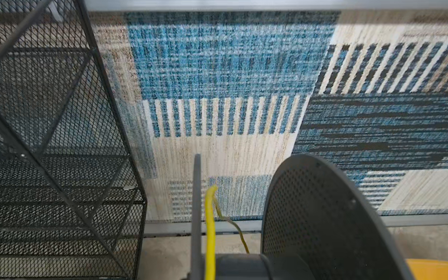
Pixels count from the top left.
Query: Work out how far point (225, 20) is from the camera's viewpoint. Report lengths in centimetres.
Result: 25.3 centimetres.
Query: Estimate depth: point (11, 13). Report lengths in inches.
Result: 7.1 inches.
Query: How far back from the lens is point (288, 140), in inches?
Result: 14.7 inches.
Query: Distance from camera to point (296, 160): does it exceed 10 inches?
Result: No.
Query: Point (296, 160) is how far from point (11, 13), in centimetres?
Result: 23.3 centimetres.
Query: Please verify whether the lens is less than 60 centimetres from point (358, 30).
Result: Yes.
